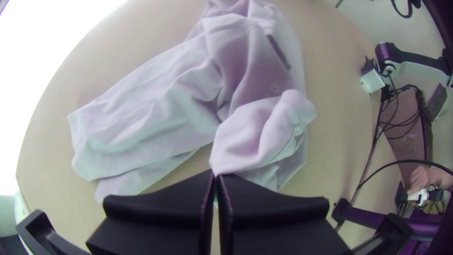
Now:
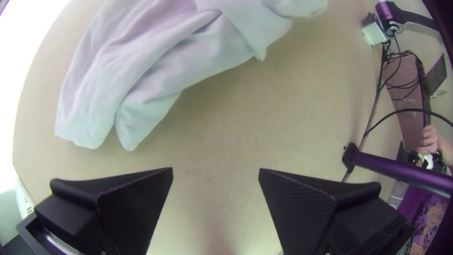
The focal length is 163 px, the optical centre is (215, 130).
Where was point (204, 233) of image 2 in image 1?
out of view
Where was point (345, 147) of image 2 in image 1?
[335, 203]
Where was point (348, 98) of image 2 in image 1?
[341, 156]
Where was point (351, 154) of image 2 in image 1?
[341, 209]
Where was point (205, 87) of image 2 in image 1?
[201, 155]
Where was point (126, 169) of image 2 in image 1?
hidden
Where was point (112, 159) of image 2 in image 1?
hidden
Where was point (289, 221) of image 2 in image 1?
on the gripper
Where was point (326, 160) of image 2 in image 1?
hidden
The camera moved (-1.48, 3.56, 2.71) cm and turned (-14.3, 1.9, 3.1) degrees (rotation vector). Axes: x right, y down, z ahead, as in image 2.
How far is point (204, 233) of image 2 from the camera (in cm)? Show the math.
Same point in image 1: out of view, so can't triangulate
Depth ≈ 22.8 cm
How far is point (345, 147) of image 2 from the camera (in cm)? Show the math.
Same point in image 1: (335, 203)
Lens distortion: too large to triangulate
Depth ≈ 23.4 cm
